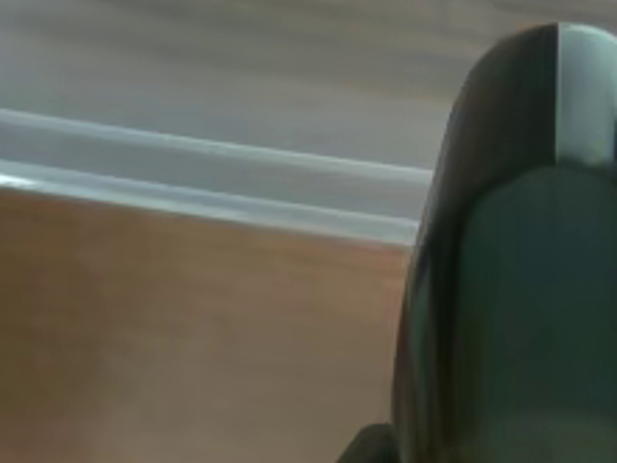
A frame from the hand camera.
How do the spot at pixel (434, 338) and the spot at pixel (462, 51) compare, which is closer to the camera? The spot at pixel (434, 338).
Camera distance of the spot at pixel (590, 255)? About 0.084 metres.
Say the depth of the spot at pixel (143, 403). About 0.334 metres.
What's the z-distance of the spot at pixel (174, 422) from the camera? About 0.333 metres.
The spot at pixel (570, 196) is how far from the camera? About 0.089 metres.
